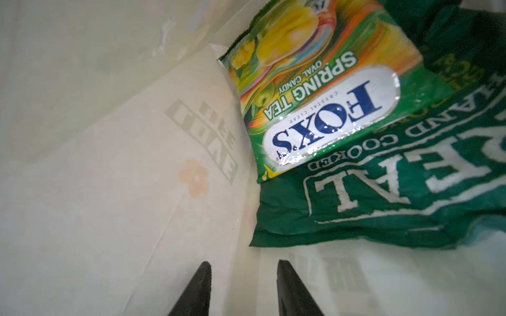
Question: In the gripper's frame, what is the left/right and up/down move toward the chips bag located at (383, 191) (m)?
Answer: right 0.085 m, then up 0.028 m

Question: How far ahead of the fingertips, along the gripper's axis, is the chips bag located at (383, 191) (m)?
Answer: 0.027 m

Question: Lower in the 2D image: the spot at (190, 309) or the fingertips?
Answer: the spot at (190, 309)

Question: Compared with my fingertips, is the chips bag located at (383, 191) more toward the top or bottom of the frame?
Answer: top

